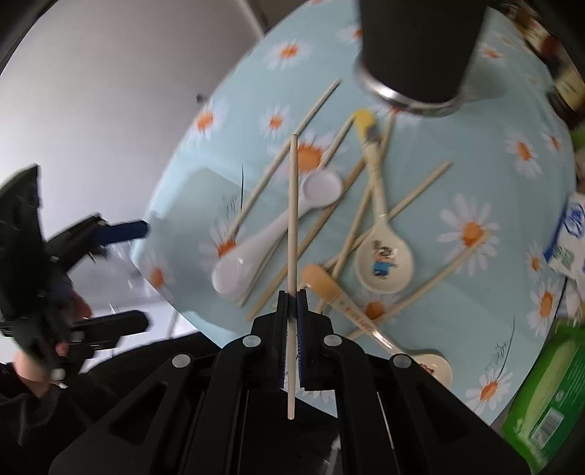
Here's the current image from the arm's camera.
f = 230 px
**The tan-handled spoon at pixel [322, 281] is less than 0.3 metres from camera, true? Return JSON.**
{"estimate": true}

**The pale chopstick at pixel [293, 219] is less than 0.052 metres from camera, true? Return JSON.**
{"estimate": false}

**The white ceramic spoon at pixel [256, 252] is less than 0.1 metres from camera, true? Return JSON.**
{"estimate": false}

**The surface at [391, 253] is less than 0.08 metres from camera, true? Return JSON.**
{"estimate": false}

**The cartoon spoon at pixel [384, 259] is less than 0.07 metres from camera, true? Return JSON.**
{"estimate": false}

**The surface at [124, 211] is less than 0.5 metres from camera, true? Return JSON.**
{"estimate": false}

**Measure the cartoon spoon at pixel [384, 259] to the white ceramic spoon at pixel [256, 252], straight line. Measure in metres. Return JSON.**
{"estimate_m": 0.10}

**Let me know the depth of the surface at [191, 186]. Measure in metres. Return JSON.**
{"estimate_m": 0.21}

